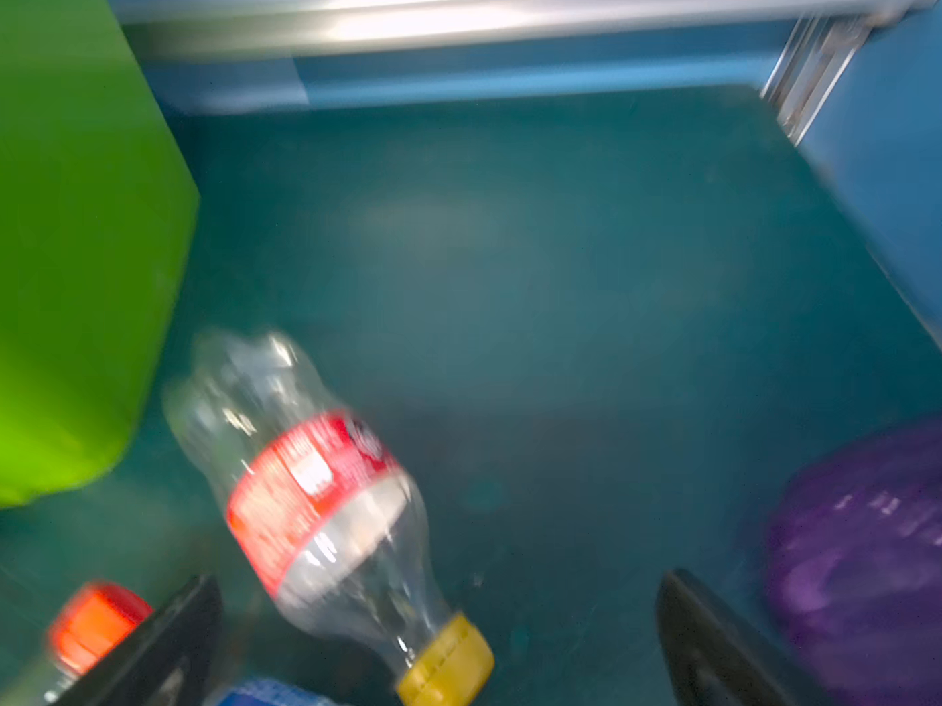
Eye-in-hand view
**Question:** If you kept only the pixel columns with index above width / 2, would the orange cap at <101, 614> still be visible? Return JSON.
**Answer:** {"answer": "no"}

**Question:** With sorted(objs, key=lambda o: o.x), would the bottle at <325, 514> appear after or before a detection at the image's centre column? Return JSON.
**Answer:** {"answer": "before"}

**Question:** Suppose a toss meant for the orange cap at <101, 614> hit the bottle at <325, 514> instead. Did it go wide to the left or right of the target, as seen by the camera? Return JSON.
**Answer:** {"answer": "right"}

